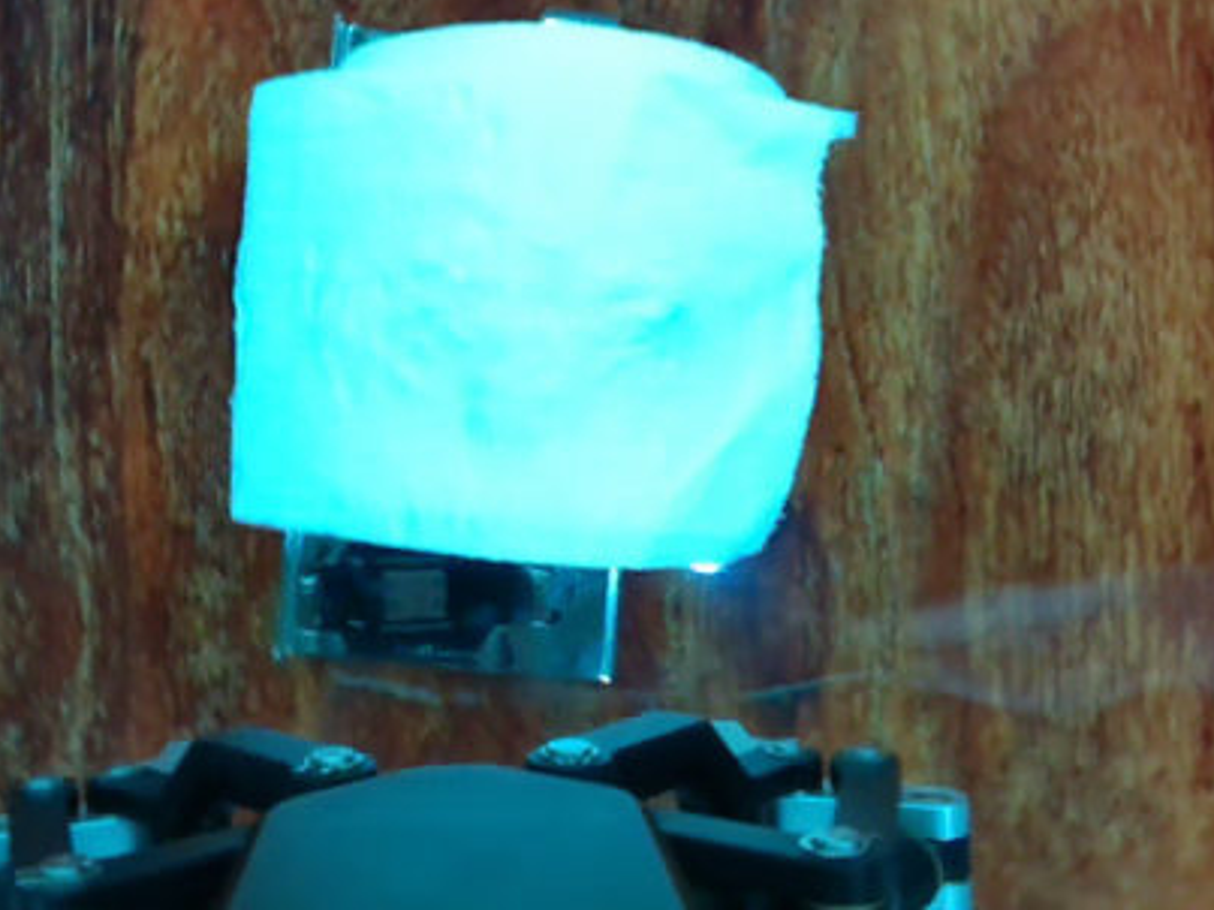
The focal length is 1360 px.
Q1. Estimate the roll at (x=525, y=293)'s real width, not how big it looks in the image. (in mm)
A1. Somewhere near 140 millimeters.

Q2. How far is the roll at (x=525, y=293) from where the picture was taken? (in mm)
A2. Its depth is about 288 millimeters.

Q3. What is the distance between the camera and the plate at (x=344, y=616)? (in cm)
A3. Maybe 38.9 centimeters.

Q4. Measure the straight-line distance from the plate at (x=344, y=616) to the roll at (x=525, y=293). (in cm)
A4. Looks like 14.1 centimeters.

